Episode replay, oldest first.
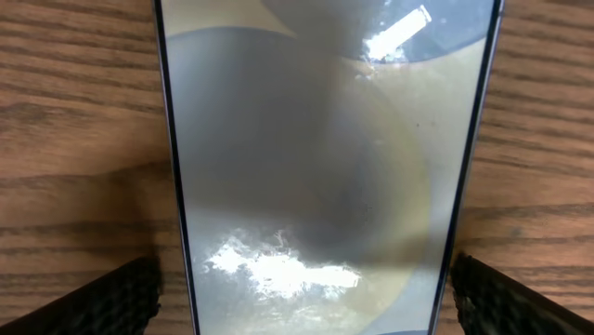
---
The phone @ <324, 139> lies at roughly 8.0 centimeters from the camera.
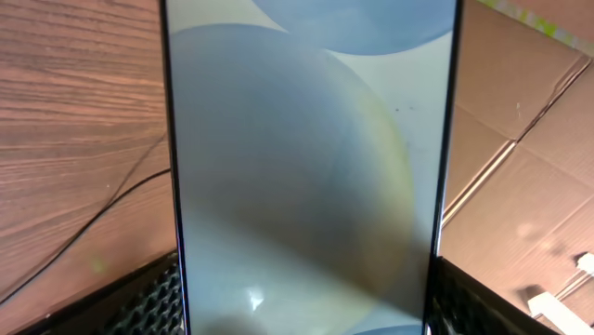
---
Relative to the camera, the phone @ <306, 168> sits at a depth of 7.8 centimeters.
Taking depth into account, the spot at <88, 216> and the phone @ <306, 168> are 38.7 centimeters apart.
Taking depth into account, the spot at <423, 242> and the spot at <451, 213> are 79.4 centimeters apart.
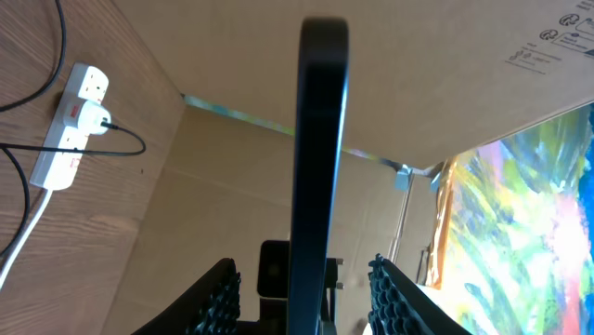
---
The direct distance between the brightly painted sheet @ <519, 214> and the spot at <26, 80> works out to 123.4 centimeters.
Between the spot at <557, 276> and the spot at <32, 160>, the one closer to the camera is the spot at <32, 160>.
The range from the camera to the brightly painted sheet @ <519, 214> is 95.1 centimeters.
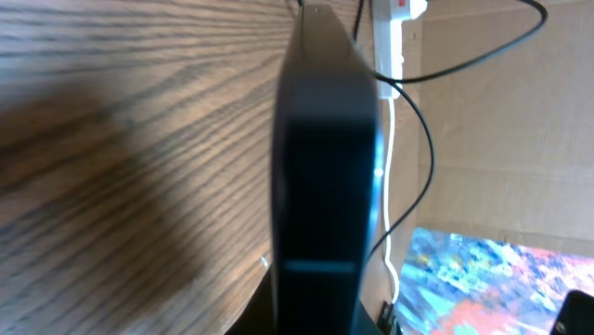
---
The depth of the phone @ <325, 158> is 4.1 centimeters.
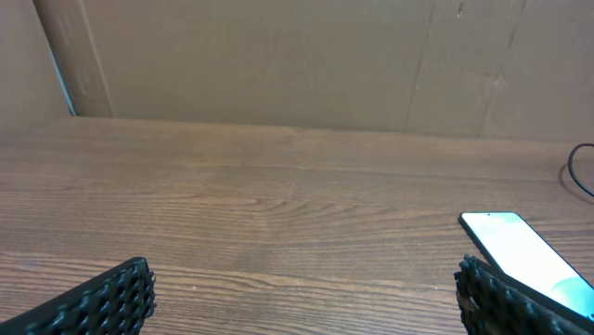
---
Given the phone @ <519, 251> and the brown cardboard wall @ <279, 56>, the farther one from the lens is the brown cardboard wall.
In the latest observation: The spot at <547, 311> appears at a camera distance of 6.3 centimeters.
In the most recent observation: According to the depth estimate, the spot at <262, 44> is 55.9 centimeters from the camera.
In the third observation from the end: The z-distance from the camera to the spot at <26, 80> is 40.2 centimeters.
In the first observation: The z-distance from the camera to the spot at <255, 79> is 7.5 centimeters.
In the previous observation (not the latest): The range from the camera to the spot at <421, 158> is 86.8 centimeters.
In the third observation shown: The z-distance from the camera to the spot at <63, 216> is 54.5 centimeters.
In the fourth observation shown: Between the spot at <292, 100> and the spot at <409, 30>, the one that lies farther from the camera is the spot at <409, 30>.
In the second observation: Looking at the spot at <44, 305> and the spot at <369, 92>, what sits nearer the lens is the spot at <369, 92>.
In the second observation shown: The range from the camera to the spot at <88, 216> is 36.2 centimeters.
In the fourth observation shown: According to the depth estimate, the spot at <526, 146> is 73.1 centimeters from the camera.
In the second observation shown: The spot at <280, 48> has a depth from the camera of 7.0 centimeters.
